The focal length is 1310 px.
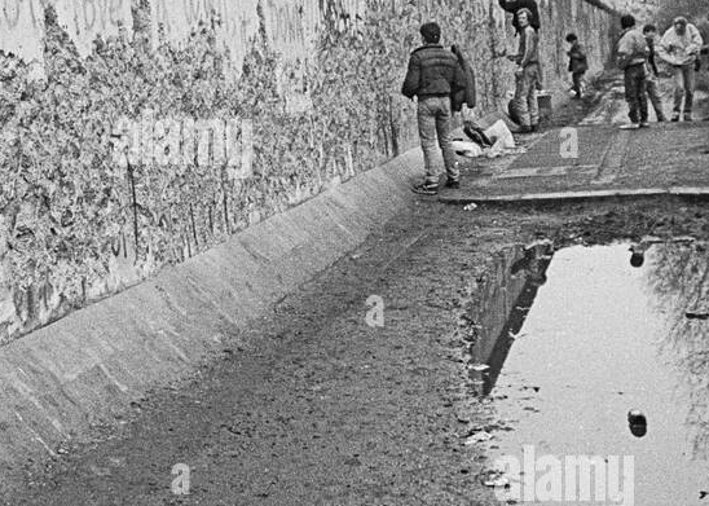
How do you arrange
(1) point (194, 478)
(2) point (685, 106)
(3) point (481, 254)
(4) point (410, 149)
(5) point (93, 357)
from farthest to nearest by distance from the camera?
(2) point (685, 106)
(4) point (410, 149)
(3) point (481, 254)
(5) point (93, 357)
(1) point (194, 478)

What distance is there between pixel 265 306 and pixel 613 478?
3.91 metres

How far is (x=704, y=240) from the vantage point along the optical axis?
10.4 meters

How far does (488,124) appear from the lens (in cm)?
2070

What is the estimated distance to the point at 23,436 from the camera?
5115 mm

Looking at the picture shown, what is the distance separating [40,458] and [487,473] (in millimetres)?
1730

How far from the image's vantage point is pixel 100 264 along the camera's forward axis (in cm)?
662

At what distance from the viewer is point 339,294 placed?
9207 millimetres

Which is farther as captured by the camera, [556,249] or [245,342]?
[556,249]

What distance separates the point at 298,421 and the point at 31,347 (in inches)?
48.8

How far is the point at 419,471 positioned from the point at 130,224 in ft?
8.49

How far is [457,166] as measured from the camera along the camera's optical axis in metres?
14.4

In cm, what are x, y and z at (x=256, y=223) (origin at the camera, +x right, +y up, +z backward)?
(-71, 22, -958)

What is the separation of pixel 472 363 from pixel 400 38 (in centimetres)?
880

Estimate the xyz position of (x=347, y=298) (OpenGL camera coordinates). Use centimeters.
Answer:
(-6, -31, -903)

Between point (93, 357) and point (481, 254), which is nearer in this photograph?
point (93, 357)

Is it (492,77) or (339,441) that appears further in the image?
(492,77)

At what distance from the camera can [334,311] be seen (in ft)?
28.1

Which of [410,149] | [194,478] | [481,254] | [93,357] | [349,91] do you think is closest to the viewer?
[194,478]

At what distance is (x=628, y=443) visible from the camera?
5.50 metres

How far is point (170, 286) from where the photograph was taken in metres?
7.48

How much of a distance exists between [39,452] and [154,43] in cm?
316

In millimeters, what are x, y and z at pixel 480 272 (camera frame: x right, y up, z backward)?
(898, -136, -9720)
